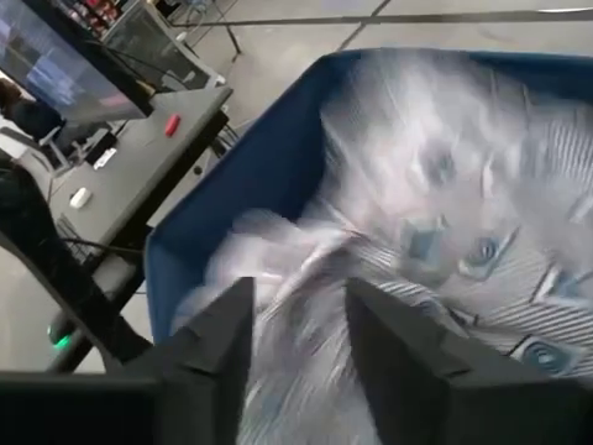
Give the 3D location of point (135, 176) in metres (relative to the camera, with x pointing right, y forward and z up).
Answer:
(-0.378, 0.904, 0.108)

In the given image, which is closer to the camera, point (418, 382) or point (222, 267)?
point (418, 382)

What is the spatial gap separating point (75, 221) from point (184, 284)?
0.742 metres

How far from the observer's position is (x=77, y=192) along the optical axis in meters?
1.060

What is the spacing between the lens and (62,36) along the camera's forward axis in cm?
54.6

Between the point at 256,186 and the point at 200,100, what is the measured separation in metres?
0.613

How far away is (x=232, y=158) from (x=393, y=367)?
340 mm

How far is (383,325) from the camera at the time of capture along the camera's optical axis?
0.262 ft

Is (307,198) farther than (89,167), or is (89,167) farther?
(89,167)

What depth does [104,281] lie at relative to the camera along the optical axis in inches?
33.77

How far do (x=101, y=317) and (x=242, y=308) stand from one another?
415mm

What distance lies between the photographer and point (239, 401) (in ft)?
0.269

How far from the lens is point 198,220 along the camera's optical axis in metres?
0.400

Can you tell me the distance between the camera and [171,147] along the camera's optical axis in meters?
0.875

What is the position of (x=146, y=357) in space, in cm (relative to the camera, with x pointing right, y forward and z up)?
(-2.3, 6.0, -2.1)

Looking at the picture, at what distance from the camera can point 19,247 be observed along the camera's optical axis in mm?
355

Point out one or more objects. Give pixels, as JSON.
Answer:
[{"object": "cloth", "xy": [460, 235]}]

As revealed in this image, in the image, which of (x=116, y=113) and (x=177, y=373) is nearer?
(x=177, y=373)
